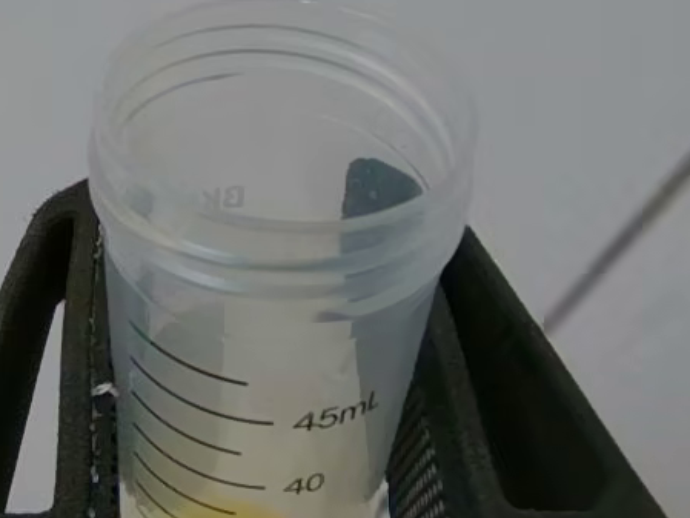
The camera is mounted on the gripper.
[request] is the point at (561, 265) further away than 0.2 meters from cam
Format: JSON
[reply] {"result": true}
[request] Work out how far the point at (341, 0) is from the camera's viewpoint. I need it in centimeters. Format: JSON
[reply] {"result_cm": 31.0}
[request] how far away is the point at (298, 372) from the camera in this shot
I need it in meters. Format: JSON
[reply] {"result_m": 0.097}
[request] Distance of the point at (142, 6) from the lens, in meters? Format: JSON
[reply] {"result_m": 0.336}
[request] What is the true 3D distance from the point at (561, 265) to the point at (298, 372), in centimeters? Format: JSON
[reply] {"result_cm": 23.0}
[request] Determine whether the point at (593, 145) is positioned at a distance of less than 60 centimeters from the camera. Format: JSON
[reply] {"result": true}
